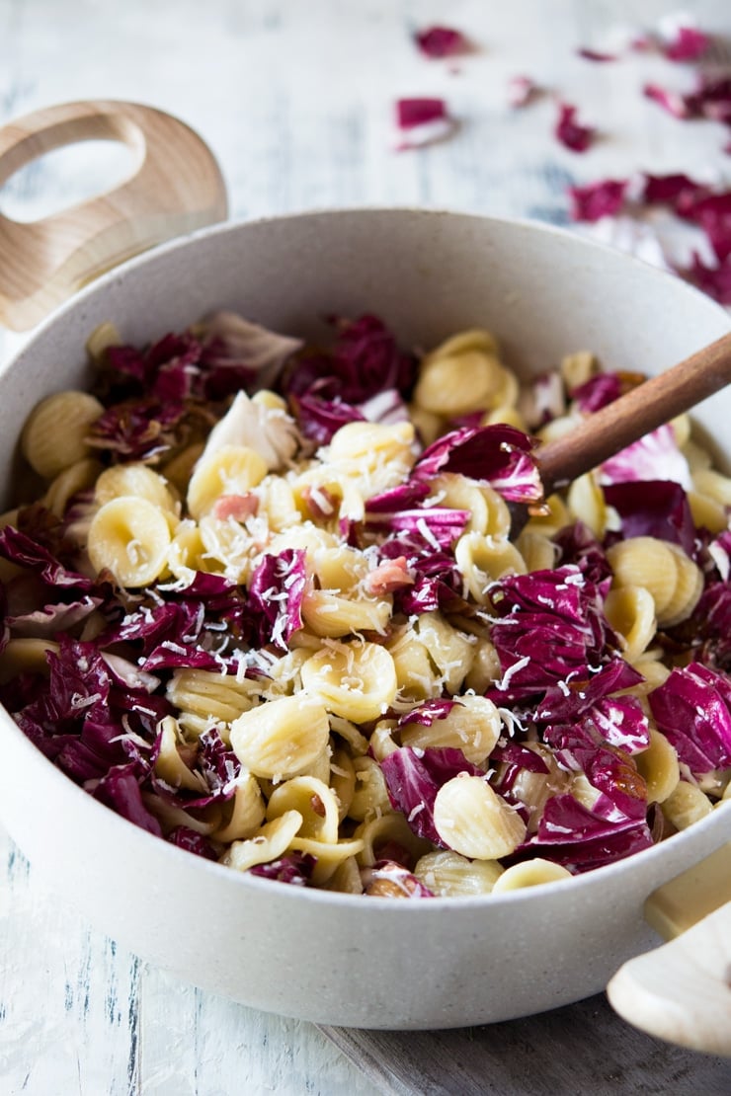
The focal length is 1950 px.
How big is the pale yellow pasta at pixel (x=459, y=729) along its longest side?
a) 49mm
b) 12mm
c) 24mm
c

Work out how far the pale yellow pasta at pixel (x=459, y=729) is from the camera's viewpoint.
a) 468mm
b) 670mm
a

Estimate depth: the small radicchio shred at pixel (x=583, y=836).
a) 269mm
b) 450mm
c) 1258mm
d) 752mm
b

